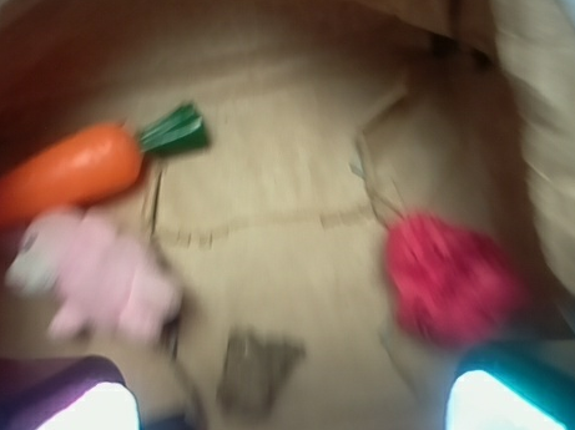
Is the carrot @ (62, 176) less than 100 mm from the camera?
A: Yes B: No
B
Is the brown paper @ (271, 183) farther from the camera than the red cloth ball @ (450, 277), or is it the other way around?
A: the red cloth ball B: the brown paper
B
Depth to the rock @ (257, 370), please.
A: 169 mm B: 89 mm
A
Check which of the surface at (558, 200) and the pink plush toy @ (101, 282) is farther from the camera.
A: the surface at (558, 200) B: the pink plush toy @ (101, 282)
B
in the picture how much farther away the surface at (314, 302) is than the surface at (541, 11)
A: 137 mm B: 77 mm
B
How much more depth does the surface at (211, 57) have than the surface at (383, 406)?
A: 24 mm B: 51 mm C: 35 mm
C
